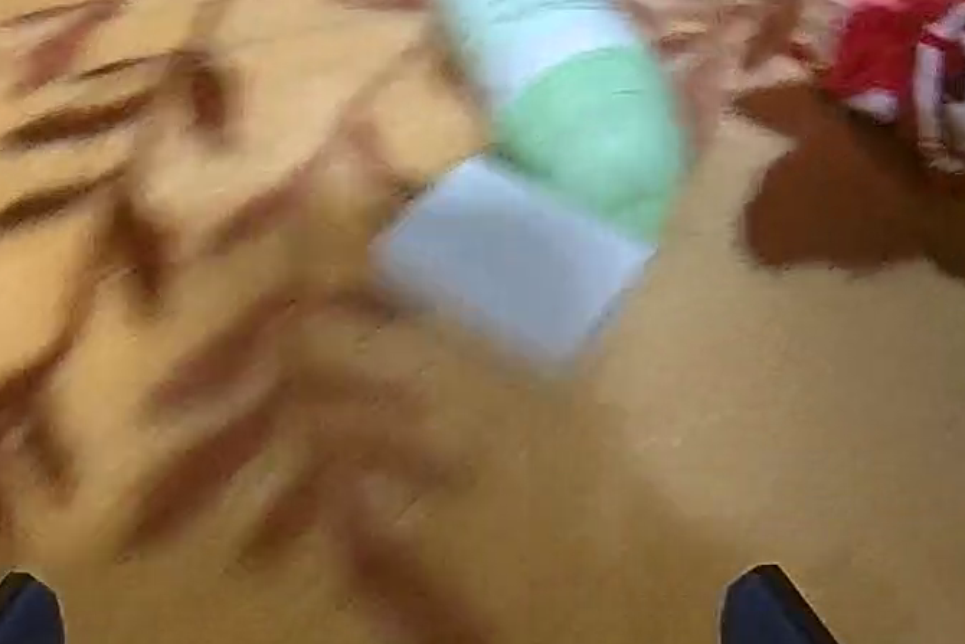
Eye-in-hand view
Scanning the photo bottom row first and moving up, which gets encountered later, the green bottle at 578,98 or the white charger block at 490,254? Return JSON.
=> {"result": "the green bottle"}
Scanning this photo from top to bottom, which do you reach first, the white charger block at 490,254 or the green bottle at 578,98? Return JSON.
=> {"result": "the green bottle"}
